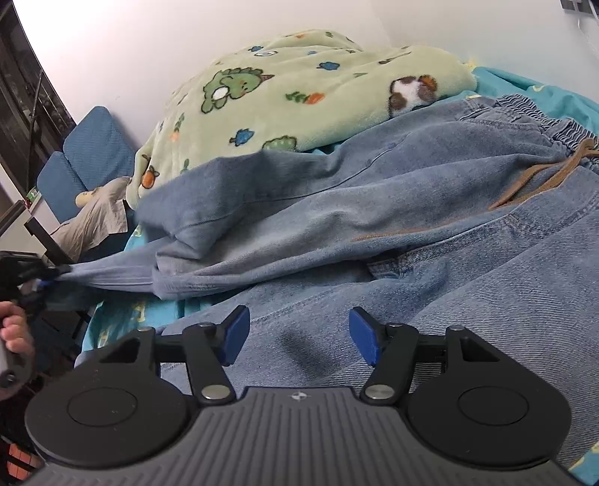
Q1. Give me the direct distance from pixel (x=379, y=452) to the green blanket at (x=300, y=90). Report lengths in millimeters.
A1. 602

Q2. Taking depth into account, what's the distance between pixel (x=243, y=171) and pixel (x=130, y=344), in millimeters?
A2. 232

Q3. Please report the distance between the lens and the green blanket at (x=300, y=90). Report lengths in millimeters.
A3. 523

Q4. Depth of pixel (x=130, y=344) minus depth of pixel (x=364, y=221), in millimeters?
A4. -158

